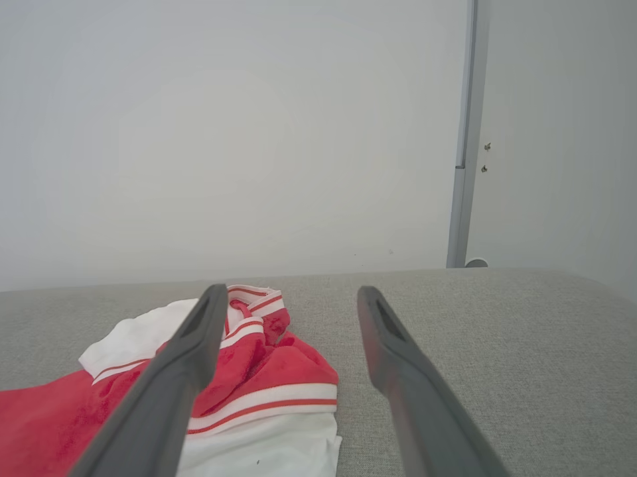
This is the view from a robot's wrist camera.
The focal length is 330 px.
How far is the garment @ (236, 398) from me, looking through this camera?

The z-distance from the camera to the garment @ (236, 398) is 21.1 centimetres.

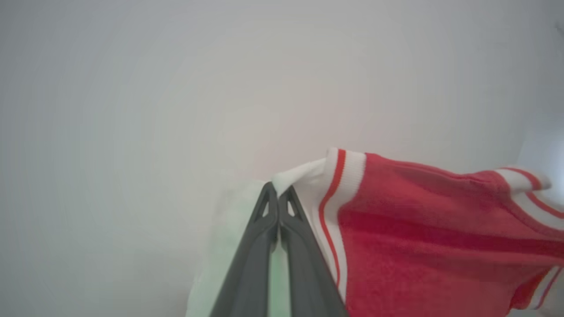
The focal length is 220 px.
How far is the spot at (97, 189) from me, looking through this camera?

The z-distance from the camera to the spot at (97, 189) is 16.5 centimetres.

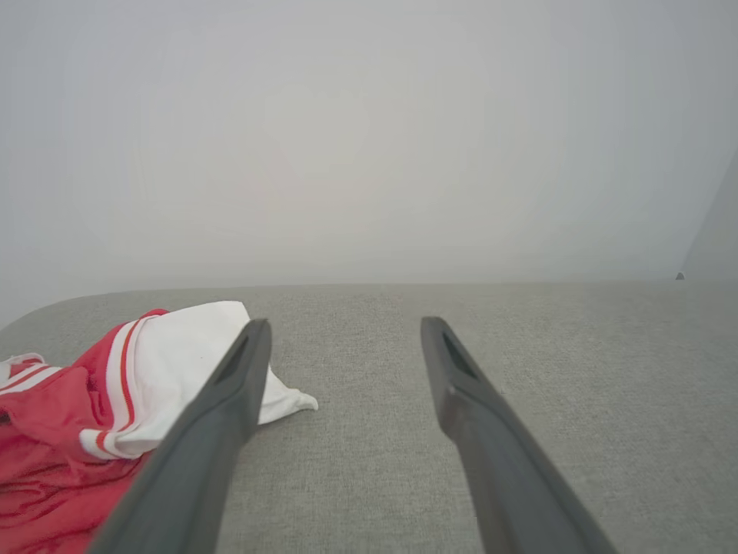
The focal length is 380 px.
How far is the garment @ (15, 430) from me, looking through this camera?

The z-distance from the camera to the garment @ (15, 430) is 17.5 centimetres.

